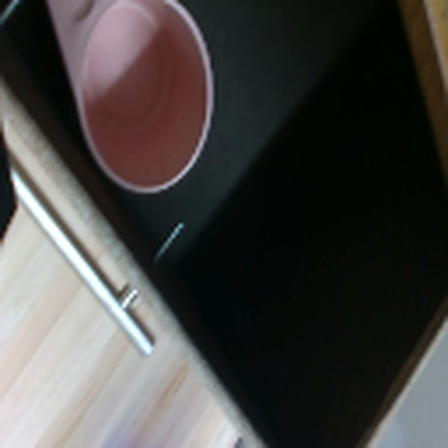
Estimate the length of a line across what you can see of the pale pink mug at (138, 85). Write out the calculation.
Physical span ≈ 8.0 cm
Opposite edges: (79, 102), (207, 67)
Span in pixels = √((207 − 79)² + (102 − 67)²) = 133 px
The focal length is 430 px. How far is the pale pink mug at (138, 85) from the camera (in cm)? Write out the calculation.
Distance from the camera = focal length × physical span / span in pixels = 430 × 8.0 / 133 = 25.9 cm
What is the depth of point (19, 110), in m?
0.154
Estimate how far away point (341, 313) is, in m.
0.307
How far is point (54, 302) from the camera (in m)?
0.281
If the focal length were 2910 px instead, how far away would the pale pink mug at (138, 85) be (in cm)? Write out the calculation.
Distance from the camera = focal length × physical span / span in pixels = 2910 × 8.0 / 133 = 175.0 cm
